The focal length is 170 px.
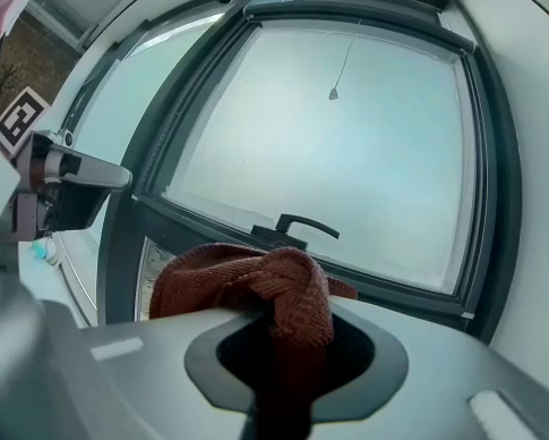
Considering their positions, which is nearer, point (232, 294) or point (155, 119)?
point (232, 294)

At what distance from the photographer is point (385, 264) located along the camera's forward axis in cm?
30.5

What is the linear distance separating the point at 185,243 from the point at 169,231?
57mm

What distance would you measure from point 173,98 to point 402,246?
2.333 feet

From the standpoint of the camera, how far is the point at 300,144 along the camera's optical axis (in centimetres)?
38.1

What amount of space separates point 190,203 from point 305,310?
0.464 metres

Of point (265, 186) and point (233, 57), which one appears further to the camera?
point (233, 57)

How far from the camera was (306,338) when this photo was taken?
0.064m

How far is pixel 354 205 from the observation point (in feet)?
1.098

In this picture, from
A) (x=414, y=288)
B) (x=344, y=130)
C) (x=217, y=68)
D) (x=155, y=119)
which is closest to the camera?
(x=414, y=288)

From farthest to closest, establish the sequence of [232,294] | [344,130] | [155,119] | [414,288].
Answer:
1. [155,119]
2. [344,130]
3. [414,288]
4. [232,294]

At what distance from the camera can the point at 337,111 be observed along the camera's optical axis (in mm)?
363

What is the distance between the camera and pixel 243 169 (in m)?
0.417

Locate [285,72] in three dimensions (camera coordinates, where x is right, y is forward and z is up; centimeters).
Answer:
(1.9, 41.9, 44.8)

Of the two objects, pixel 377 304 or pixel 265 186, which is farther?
pixel 265 186

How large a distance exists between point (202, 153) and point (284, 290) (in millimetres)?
494

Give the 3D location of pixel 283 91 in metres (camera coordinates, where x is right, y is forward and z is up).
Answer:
(0.015, 0.412, 0.361)

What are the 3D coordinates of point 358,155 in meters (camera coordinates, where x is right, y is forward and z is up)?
(0.187, 0.341, 0.145)

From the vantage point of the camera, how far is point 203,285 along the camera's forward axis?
0.093 meters

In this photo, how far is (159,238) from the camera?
0.391m

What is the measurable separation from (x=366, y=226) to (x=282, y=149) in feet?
0.863

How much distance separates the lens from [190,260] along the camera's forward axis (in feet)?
0.327

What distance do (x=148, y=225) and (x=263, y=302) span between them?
45.2 centimetres
